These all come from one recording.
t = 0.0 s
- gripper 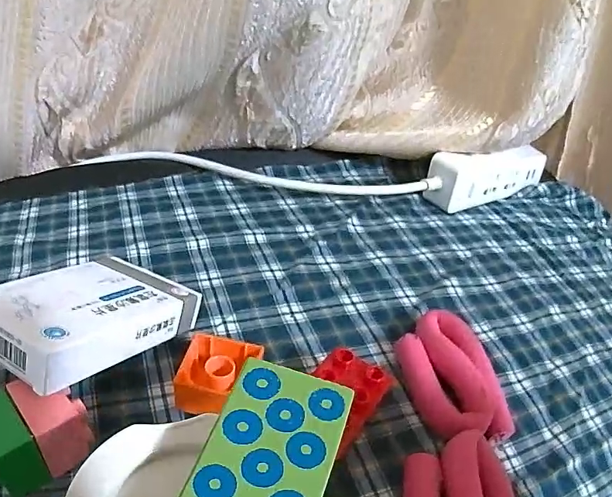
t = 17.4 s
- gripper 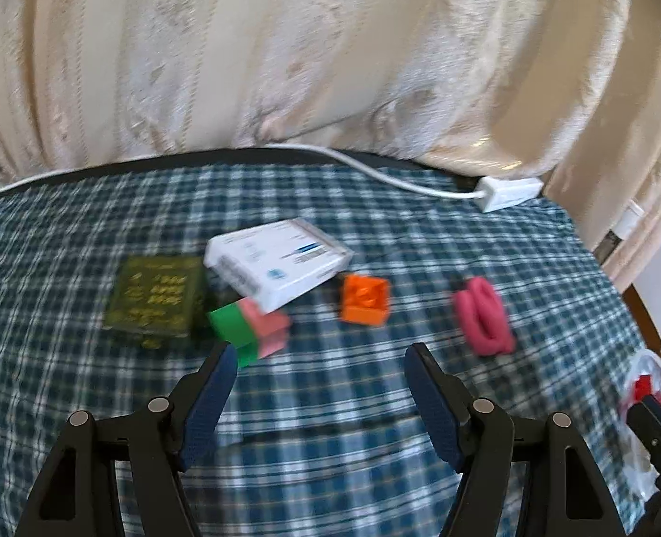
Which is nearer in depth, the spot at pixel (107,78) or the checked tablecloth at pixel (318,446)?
The checked tablecloth at pixel (318,446)

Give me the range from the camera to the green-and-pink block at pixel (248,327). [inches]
6.8 inches

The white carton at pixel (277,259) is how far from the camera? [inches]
7.7 inches

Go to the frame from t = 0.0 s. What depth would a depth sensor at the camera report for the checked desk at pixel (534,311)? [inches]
11.9 inches

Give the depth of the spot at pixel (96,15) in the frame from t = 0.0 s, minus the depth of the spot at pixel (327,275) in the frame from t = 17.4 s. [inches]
3.1 inches

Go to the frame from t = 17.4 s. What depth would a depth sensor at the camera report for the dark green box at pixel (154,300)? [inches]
6.7 inches

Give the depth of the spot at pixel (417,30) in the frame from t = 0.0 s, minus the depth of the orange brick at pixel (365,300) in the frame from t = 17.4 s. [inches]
8.2 inches

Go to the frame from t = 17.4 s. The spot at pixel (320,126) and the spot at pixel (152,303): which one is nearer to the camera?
The spot at pixel (152,303)

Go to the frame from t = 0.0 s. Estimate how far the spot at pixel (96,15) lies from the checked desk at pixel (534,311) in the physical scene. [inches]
14.6 inches

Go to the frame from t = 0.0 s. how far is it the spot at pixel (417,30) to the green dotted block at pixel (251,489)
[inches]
17.5 inches

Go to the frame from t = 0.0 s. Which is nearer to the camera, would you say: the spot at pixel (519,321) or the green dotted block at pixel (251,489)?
The green dotted block at pixel (251,489)

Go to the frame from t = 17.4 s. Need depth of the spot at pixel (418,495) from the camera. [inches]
5.6 inches

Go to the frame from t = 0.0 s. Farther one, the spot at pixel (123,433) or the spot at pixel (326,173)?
The spot at pixel (326,173)

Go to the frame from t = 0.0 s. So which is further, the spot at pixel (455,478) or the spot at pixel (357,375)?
The spot at pixel (357,375)

